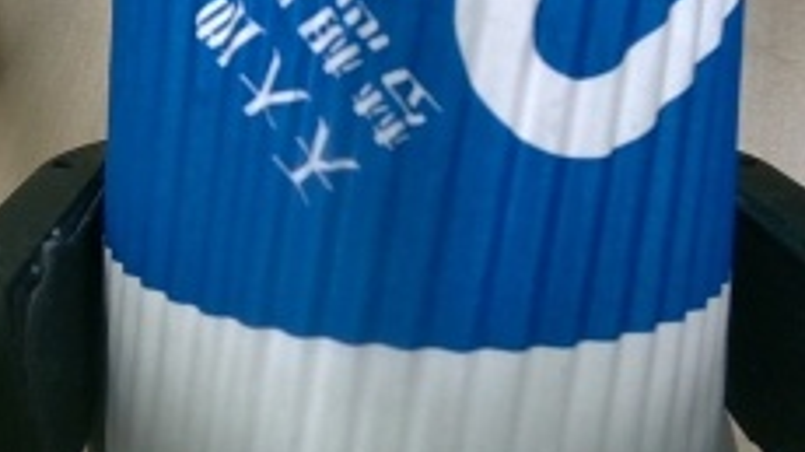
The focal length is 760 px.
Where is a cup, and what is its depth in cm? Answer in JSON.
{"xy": [421, 68], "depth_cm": 4.8}
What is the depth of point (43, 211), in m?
0.07
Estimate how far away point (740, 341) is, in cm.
7.5
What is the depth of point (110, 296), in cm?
6.7
